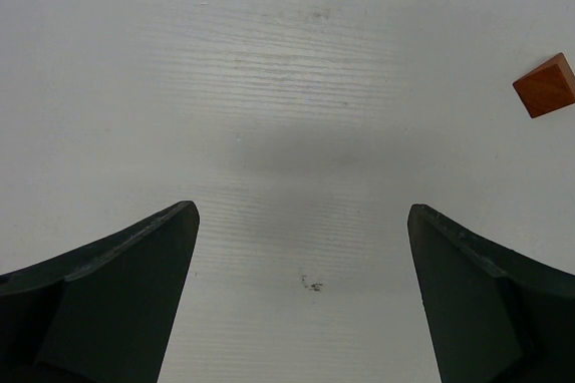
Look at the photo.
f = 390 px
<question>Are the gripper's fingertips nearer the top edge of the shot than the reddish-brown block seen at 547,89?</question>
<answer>no</answer>
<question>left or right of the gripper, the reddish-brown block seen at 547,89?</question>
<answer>right</answer>
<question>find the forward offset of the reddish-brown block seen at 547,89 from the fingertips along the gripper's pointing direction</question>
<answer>4.8 inches</answer>
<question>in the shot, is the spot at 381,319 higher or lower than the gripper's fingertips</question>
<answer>lower</answer>
